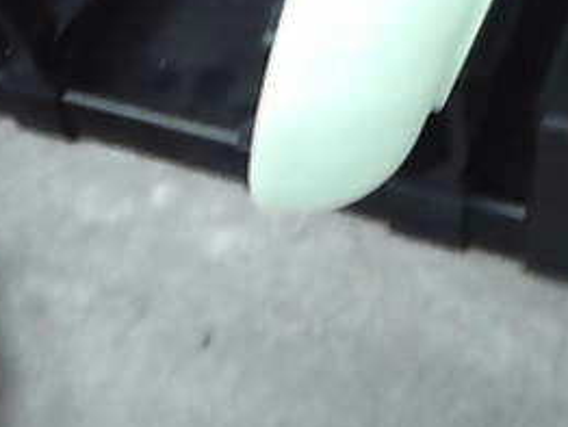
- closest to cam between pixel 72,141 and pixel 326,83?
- Pixel 326,83 is in front.
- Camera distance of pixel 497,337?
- Looks like 26.7 centimetres.
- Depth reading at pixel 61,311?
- 30.8 centimetres.
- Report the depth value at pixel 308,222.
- Estimated at 29.9 centimetres.
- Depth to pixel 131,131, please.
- Approximately 31.9 centimetres.
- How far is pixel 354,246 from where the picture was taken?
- It's about 29.1 centimetres away.
